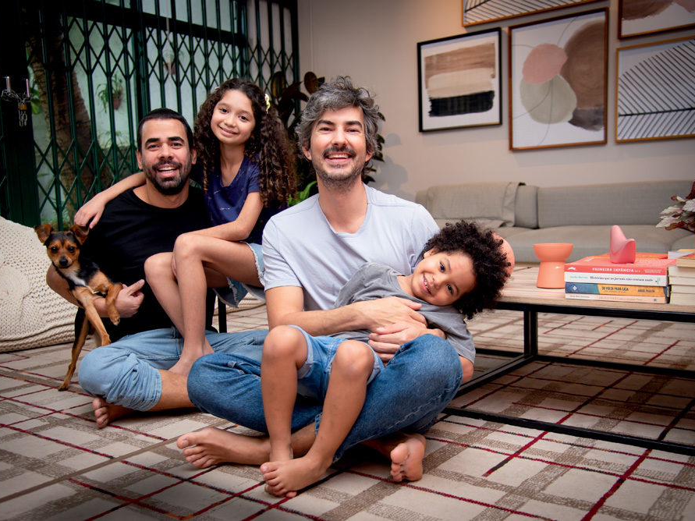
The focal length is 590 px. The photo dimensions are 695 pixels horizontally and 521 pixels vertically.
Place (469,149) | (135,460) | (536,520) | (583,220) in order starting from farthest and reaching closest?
(469,149) > (583,220) > (135,460) > (536,520)

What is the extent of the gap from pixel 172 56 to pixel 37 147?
1374 mm

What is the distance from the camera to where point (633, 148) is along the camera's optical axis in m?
4.43

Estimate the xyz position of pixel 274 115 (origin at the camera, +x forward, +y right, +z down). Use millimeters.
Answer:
(2267, -278, -557)

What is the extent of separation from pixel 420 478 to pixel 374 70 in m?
4.81

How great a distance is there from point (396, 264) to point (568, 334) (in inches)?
66.5

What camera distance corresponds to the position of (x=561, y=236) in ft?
12.9

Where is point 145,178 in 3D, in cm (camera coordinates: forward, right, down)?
(221, -76, -30)

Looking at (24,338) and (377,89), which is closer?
(24,338)

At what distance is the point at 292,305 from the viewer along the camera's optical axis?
158 centimetres

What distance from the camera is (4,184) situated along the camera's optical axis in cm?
367

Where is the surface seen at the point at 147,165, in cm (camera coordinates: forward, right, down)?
(204, -69, -33)

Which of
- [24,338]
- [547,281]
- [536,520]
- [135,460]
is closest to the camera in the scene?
[536,520]

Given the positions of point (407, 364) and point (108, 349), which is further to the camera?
point (108, 349)

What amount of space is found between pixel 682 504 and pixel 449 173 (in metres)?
4.25

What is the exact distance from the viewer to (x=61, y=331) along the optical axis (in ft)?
9.83

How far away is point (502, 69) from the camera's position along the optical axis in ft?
16.0

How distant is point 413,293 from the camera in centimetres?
152

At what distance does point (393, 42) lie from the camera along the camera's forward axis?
543 centimetres

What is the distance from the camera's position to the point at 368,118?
1.68 meters

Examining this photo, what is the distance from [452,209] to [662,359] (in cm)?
261

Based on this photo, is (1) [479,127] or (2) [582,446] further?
(1) [479,127]

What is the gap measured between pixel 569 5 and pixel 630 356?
3138 mm
